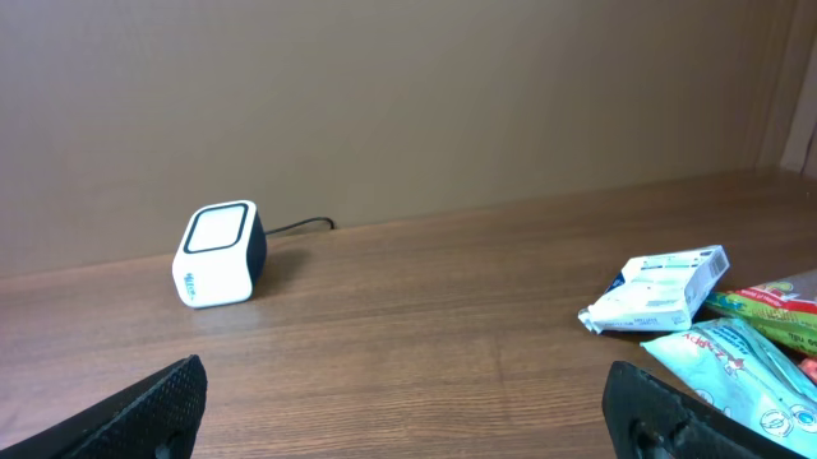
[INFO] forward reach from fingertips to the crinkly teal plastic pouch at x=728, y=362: 0.134 metres
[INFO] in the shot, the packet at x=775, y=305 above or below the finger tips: above
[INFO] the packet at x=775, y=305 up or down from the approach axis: down
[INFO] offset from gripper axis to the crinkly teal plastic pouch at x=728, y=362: 0.207 metres right / 0.118 metres down
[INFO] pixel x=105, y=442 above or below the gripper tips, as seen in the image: below
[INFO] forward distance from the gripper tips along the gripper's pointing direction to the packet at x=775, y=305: 0.178 metres
